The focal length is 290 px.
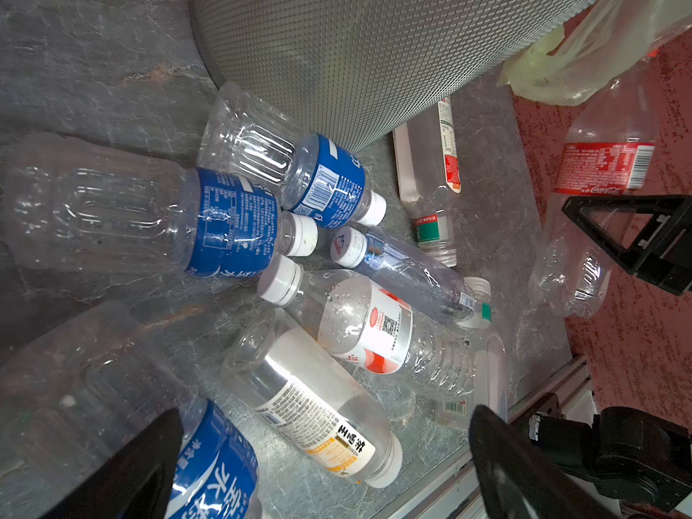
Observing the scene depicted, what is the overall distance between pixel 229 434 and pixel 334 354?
89mm

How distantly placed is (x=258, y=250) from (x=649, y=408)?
805 mm

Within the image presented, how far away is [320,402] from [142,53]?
0.265 meters

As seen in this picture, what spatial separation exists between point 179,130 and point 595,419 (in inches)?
22.06

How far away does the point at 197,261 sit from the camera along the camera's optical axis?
0.158 m

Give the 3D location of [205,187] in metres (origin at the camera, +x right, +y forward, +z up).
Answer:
(-0.079, 0.156, 0.037)

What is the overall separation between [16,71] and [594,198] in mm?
454

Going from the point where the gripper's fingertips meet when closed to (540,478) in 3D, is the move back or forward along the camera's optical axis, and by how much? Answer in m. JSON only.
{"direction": "back", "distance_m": 0.025}

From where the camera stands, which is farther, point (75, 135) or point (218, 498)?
point (75, 135)

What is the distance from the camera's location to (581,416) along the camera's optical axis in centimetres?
58.5

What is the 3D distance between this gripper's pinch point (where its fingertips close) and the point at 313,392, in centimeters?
9.3

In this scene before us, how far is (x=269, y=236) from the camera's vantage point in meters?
0.177

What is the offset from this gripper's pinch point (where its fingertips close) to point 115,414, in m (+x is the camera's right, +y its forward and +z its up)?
(-0.091, 0.023, -0.012)

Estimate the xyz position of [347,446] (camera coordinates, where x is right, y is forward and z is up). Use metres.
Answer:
(0.000, 0.194, -0.116)

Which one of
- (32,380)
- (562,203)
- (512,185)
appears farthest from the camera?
(512,185)

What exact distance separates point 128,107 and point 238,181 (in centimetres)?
10.5

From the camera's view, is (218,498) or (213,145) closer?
(218,498)

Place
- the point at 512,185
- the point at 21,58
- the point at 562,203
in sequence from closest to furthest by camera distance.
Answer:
the point at 21,58, the point at 562,203, the point at 512,185

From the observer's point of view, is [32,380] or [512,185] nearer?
[32,380]

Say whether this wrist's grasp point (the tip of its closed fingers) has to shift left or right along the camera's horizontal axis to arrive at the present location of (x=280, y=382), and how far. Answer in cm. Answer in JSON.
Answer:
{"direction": "left", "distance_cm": 3.2}

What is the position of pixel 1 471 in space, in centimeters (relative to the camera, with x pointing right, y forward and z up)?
(-16.8, 13.0, -9.7)

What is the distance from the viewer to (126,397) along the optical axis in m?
0.122

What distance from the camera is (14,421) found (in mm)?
104

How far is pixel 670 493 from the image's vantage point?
325mm

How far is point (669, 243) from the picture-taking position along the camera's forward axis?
251 mm

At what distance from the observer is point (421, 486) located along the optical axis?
0.305m

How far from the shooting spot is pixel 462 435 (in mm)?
360
